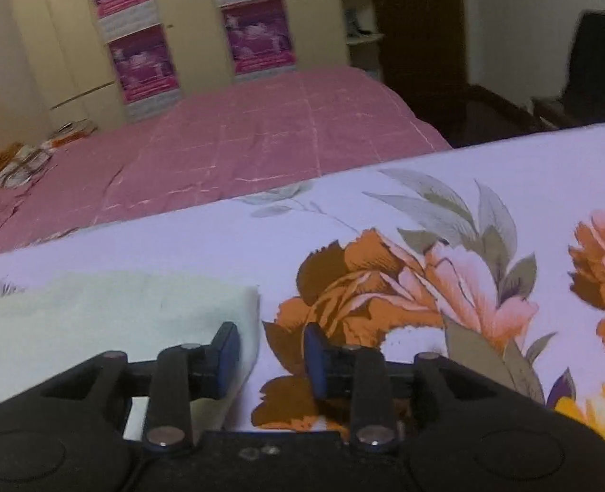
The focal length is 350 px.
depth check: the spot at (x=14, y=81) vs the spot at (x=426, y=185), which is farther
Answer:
The spot at (x=14, y=81).
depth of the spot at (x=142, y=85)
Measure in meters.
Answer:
Approximately 2.0 m.
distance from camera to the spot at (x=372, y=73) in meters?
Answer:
Approximately 2.5 m.
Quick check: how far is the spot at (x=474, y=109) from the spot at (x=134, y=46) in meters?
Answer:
Approximately 2.6 m.
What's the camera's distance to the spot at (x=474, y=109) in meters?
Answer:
Approximately 2.5 m.
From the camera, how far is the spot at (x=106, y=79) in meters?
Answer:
Approximately 1.9 m.
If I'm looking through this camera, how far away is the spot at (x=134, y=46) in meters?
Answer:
Approximately 1.8 m.
